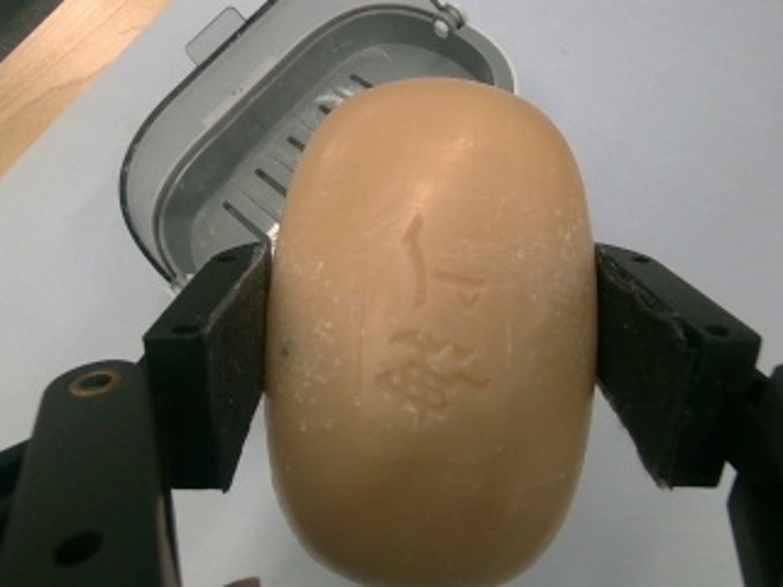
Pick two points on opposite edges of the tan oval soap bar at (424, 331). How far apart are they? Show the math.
Physical span ≈ 5.7 cm
Endpoints: (267, 331), (593, 331)
Span in the image = 593 - 267 = 326 px
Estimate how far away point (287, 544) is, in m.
0.188
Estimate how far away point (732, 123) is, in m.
0.215
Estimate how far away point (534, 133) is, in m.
0.097
